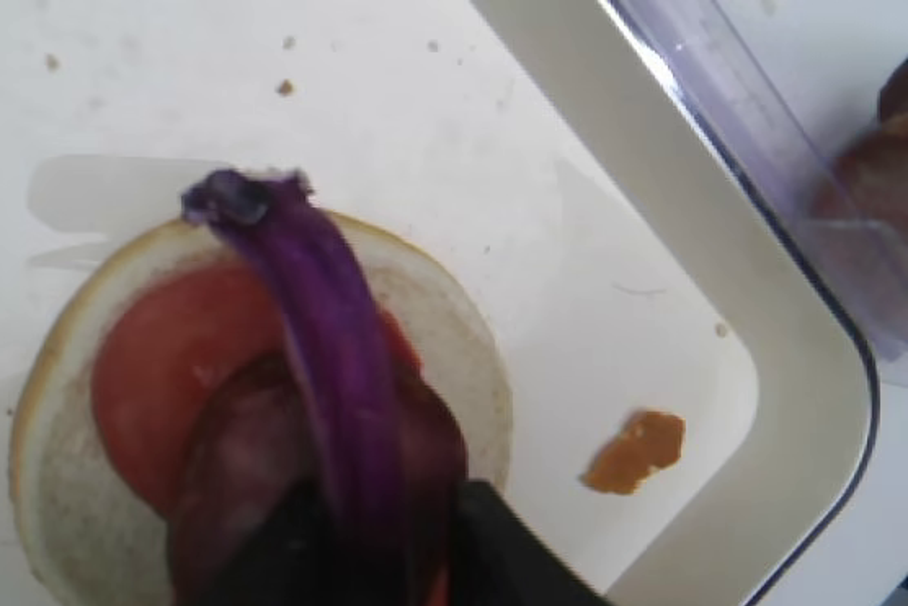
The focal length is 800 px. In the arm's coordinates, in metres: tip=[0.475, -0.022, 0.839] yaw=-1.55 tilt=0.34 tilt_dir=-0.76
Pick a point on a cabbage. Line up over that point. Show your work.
Cabbage: pixel (338, 409)
Where the gripper would land: (393, 539)
Error right in the image ≈ -0.011 m
Error up in the image ≈ 0.023 m
Image right, in the arm's axes = (cos(yaw), sin(yaw)) = (cos(-1.55), sin(-1.55)) = (0.021, -1.000)
Image up, in the arm's axes = (-sin(yaw), cos(yaw)) = (1.000, 0.021)
Move = error right × image right + error up × image up = -0.011 × (0.021, -1.000) + 0.023 × (1.000, 0.021) = (0.023, 0.011) m
Goal = tip + move = (0.475, -0.022) + (0.023, 0.011) = (0.498, -0.011) m
Distance to move = √(0.023² + 0.011²) = 0.025 m
Lined up before moving (within 0.02 m)? 0.025 ≥ 0.02, so no
